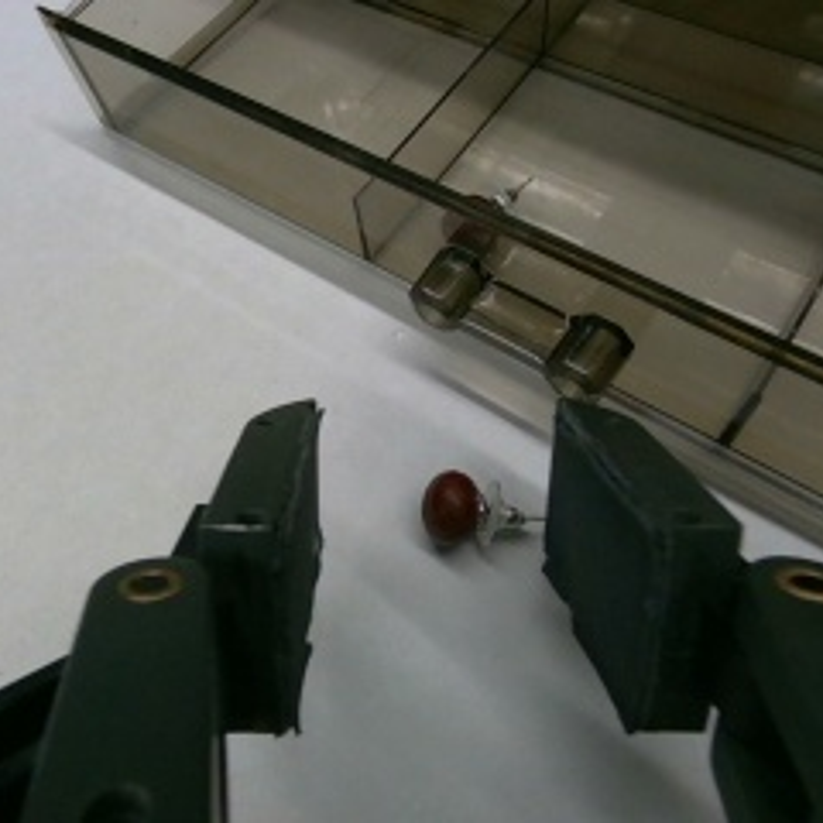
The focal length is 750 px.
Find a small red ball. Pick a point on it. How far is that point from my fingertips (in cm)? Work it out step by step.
Where the fingertips would meet: at (431, 454), depth: about 11.2 cm
Small red ball: at (450, 495), depth: about 11.1 cm
Forward = object depth - fingertip depth = 11.1 - 11.2 = -0.1 cm
Right of the fingertips: about 0.3 cm
Down from the fingertips: about 0.6 cm
Straight-line distance = sqrt(forward^2 + right^2 + down^2) = sqrt((-0.1)^2 + 0.3^2 + 0.6^2) = 0.7 cm
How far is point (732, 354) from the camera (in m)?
0.099
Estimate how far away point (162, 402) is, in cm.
13.6
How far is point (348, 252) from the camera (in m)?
0.148
